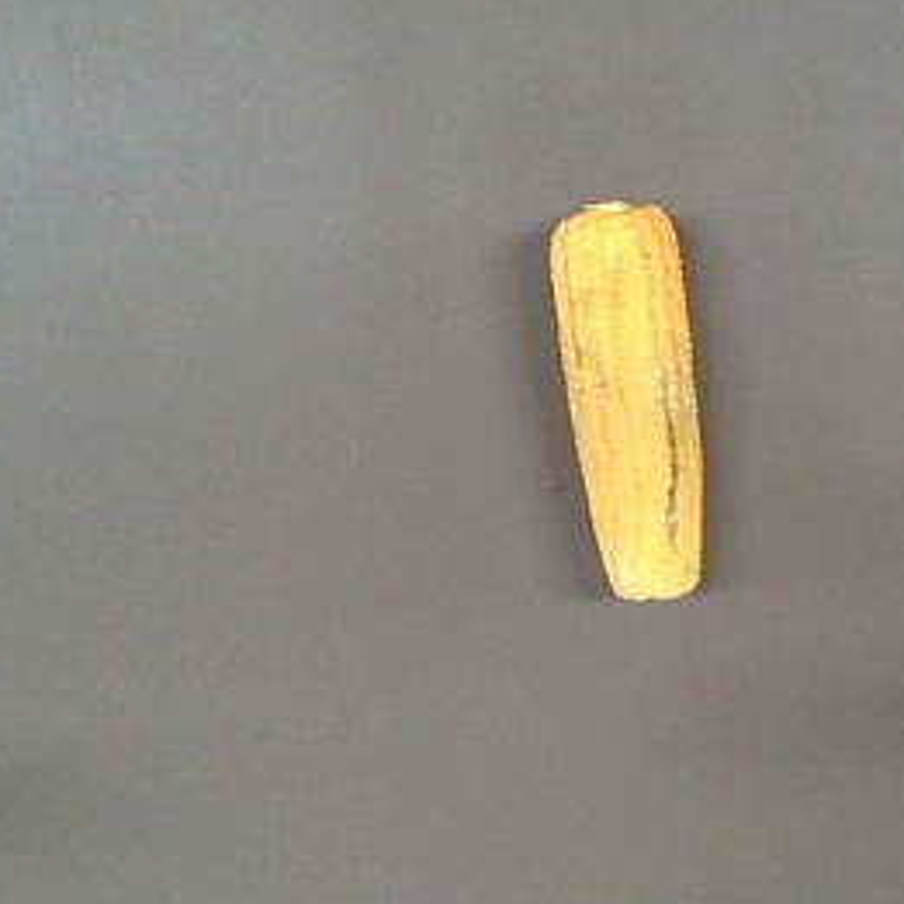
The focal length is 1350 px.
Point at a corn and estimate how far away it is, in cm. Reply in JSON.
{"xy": [618, 261], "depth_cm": 49.8}
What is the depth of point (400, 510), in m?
0.56
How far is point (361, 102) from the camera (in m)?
0.53
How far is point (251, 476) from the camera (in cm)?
55.7
